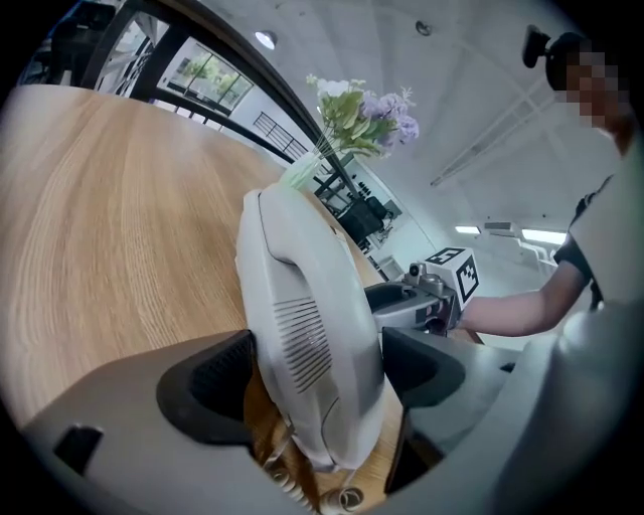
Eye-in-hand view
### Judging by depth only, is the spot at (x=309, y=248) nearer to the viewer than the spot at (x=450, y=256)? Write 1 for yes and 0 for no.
1

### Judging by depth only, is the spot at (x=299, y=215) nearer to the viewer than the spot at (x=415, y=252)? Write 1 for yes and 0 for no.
1

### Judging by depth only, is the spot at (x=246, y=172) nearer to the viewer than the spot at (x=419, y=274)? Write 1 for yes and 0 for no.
0

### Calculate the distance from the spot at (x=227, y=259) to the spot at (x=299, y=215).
98 millimeters.

